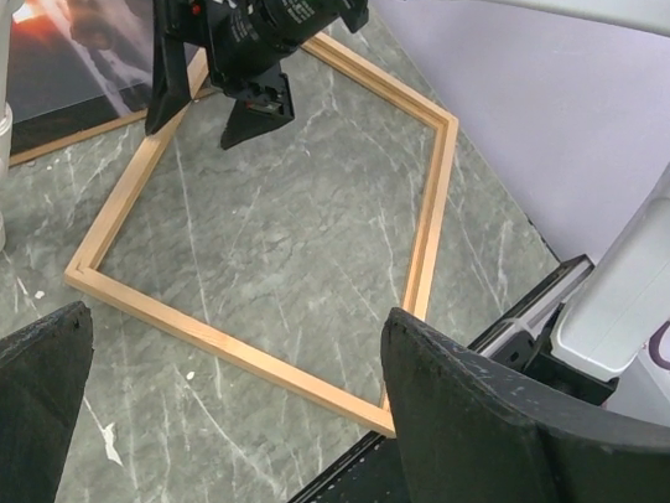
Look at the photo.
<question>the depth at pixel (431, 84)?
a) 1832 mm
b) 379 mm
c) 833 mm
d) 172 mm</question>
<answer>c) 833 mm</answer>
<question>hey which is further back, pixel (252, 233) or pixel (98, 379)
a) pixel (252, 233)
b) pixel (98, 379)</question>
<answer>a) pixel (252, 233)</answer>
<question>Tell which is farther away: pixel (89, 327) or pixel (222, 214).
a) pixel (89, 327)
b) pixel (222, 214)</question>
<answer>b) pixel (222, 214)</answer>
